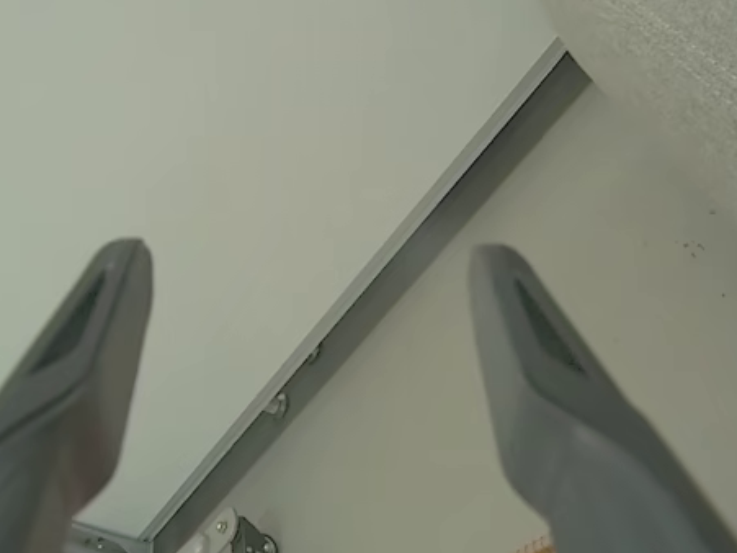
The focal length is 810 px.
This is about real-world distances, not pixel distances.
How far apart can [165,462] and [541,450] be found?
1.043 metres

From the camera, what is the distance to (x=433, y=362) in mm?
901

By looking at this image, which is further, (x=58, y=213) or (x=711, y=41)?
(x=58, y=213)

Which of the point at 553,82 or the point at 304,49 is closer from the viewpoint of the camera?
the point at 304,49

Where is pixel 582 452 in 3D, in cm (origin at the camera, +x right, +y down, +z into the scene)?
(2.1, 1.7, 8.4)

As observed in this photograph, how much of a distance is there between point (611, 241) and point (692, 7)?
47.7 cm

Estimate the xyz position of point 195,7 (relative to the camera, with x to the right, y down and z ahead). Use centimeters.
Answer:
(-16.2, -25.1, 72.0)

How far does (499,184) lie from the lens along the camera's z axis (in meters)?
0.929

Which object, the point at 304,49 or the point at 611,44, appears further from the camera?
the point at 304,49

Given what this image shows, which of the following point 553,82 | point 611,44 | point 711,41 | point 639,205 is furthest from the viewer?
point 553,82

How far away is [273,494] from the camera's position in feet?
3.481

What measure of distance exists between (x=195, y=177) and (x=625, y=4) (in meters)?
0.561

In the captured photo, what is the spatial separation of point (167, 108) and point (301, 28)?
0.155m

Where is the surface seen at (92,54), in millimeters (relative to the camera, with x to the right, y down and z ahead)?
(-262, -209, 725)

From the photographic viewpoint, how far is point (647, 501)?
7.8cm

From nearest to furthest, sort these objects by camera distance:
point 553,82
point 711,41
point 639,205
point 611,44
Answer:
point 711,41 < point 611,44 < point 639,205 < point 553,82

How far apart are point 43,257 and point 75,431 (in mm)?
827

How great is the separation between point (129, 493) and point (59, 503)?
1075mm

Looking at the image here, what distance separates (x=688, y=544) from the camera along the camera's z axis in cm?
7.3

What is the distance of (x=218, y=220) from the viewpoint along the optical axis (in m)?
0.862

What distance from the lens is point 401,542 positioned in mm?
839

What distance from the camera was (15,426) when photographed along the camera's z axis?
0.080m

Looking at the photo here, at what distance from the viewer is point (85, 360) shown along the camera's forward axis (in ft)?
0.292
